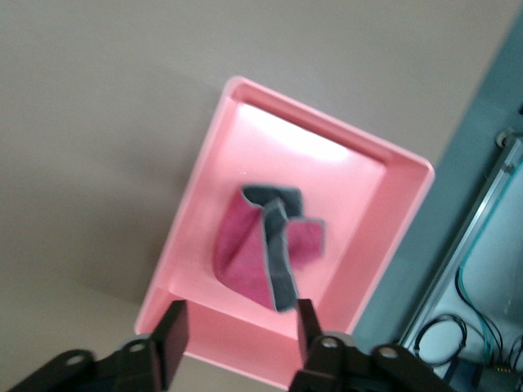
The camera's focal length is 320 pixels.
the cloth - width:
13.8 centimetres
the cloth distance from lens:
43.1 centimetres
